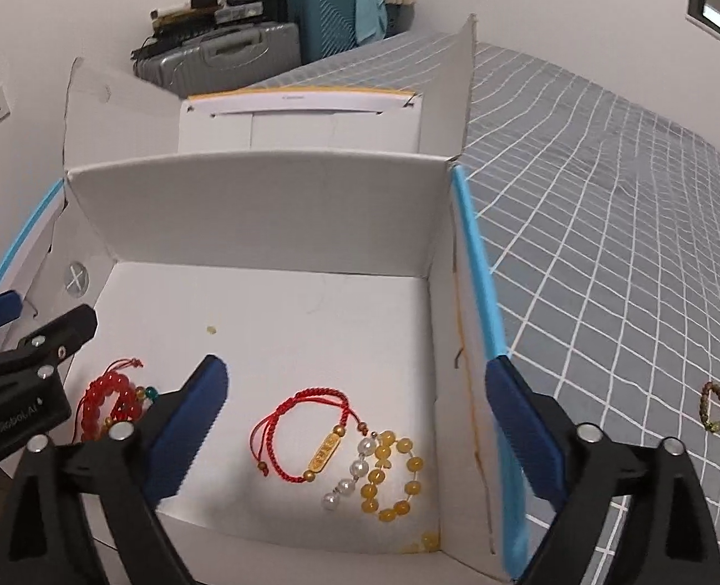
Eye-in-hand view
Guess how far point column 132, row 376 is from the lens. 22.8 cm
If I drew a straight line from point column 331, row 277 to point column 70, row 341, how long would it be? 21.4 cm
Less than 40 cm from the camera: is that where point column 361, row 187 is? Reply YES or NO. YES
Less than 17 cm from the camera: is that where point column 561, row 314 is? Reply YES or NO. NO
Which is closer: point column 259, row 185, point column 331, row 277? point column 259, row 185
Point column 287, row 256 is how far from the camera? 28.2 cm
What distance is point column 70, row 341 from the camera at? 11.1 cm
